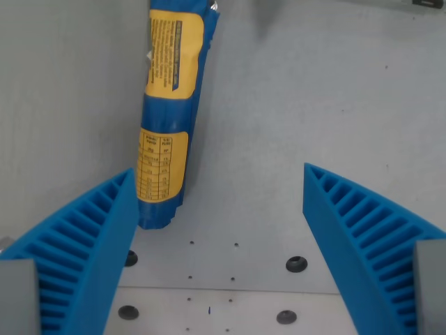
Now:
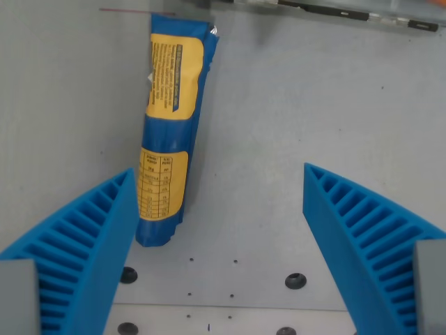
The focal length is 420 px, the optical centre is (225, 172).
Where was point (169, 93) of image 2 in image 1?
[169, 71]
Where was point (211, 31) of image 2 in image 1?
[211, 7]
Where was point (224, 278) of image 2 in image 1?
[225, 261]
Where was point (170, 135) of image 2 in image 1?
[170, 115]
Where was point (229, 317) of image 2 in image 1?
[230, 300]
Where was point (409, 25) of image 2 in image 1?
[413, 2]
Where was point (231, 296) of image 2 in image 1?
[232, 279]
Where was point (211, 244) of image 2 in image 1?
[211, 227]
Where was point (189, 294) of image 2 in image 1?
[190, 277]
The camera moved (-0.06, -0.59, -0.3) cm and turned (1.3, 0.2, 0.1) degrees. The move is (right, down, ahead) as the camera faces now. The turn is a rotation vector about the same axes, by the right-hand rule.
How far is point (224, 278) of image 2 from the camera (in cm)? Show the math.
Same point in image 1: (225, 261)
Lens distortion: small
Corrected for the turn = (225, 261) rotated by (-1.3, -0.2, -0.1) degrees = (224, 271)
Shift in y = 271 − 278 = -7 px, too small to triangulate
Depth by eye ≈ 35.1 cm
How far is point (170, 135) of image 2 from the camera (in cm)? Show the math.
Same point in image 1: (170, 115)
Lens distortion: small
Corrected for the turn = (170, 115) rotated by (-1.3, -0.2, -0.1) degrees = (169, 125)
Shift in y = 125 − 135 = -10 px
Pixels from centre = 125 − 172 = -47 px
Depth = (focal length × move down − pixels from centre × move ahead) ÷ shift = (420 × (-0.59) − (-47) × (-0.3)) ÷ (-10) = (-247.8 − 14.1) ÷ (-10) = -261.9 ÷ (-10) = 26.2 cm
